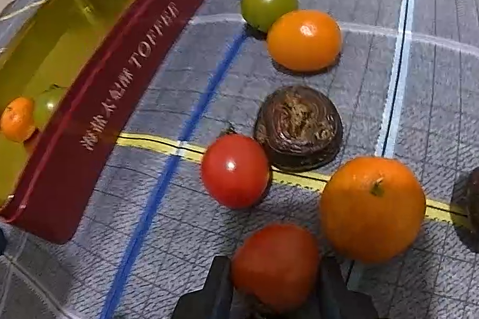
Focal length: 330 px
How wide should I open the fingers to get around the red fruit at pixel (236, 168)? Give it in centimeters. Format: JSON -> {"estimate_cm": 2.9}
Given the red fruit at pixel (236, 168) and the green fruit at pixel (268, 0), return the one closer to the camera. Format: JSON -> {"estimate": "red fruit"}
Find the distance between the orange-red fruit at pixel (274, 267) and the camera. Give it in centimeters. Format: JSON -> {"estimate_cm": 10.3}
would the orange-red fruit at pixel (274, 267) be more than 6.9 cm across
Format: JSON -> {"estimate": false}
